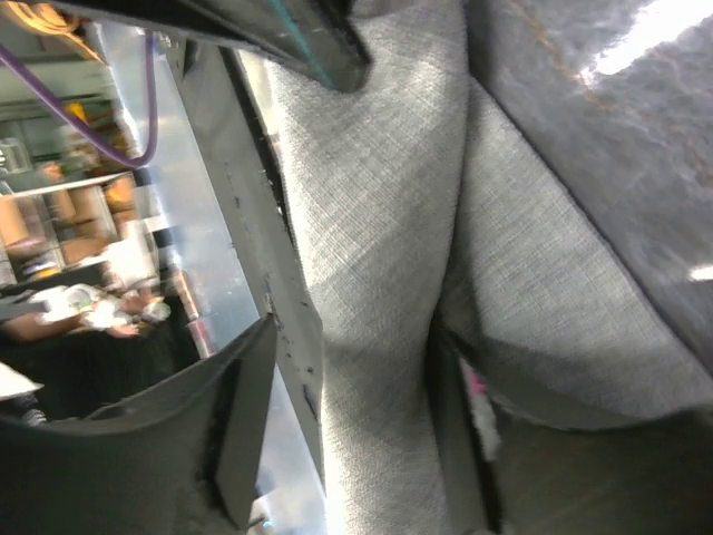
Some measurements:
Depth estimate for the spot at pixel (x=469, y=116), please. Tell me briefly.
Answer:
I'd estimate 110mm.
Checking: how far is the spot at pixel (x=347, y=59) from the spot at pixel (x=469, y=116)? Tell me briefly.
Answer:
Around 34mm.
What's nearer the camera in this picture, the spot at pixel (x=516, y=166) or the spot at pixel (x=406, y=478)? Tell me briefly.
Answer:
The spot at pixel (x=516, y=166) is nearer the lens.
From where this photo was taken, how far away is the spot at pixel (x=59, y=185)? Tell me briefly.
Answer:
That's 3241mm.
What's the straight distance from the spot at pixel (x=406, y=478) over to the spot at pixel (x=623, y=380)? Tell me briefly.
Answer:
Roughly 68mm.
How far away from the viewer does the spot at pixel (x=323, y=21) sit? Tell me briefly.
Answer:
Approximately 90mm.
